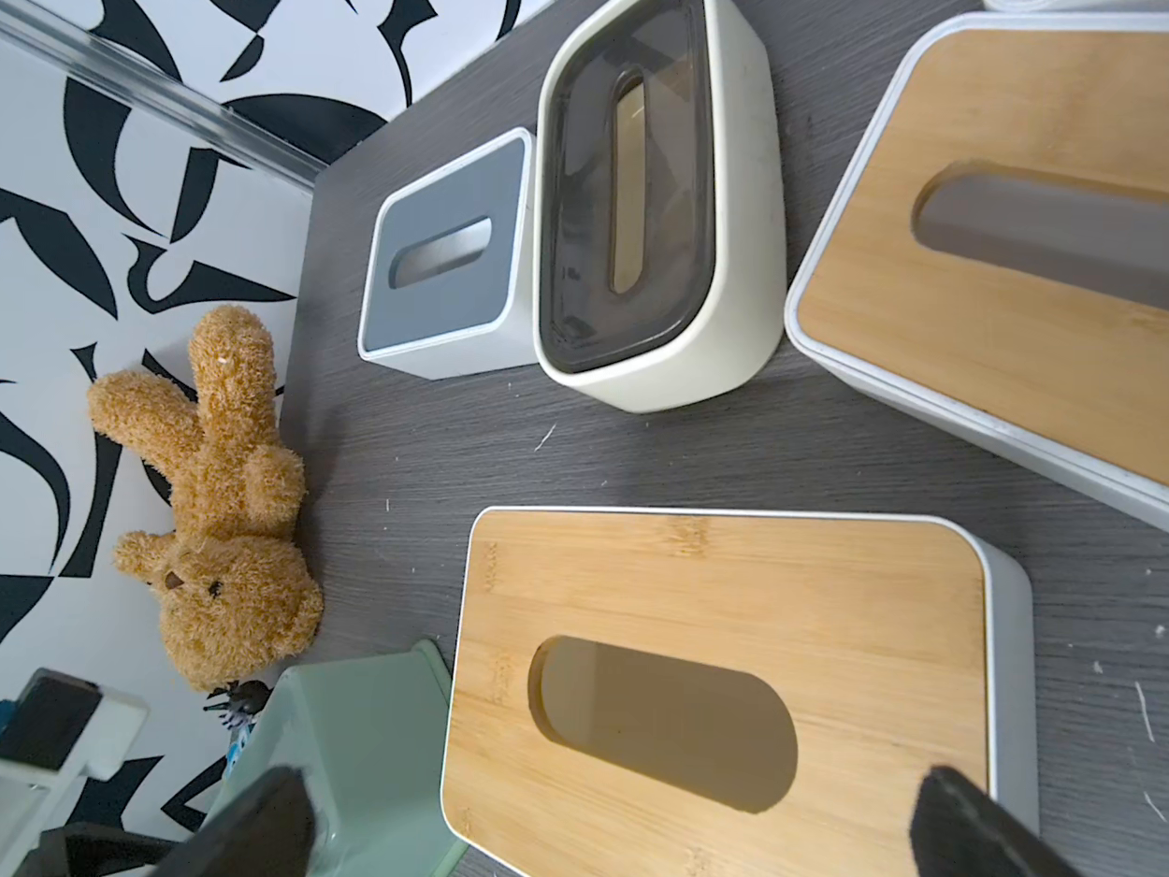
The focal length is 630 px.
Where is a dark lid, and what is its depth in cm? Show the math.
Position in the image: (626, 184)
Edges: (626, 10), (626, 358)
Size in pixels = 358 - 10 = 348 px
Physical size ≈ 18.0 cm
Distance = focal length × physical size / size in pixels = 630 × 18.0 / 348 = 32.6 cm
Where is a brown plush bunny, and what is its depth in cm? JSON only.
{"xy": [226, 574], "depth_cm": 54.4}
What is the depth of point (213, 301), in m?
0.719
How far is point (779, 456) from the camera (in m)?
0.304
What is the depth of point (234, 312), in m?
0.583
